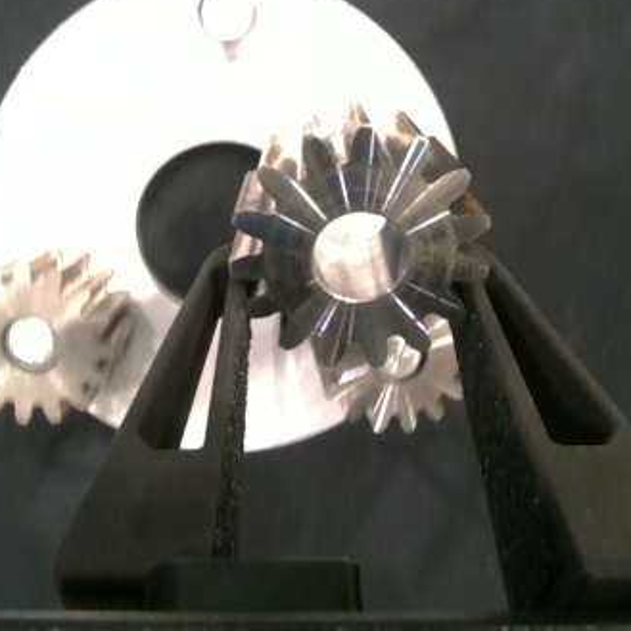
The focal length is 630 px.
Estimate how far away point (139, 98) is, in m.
0.17
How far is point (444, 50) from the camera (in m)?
0.18
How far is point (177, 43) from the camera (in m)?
0.17
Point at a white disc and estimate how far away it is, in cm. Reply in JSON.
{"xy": [140, 87], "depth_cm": 16.8}
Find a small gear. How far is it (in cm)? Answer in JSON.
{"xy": [43, 325], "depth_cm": 15.4}
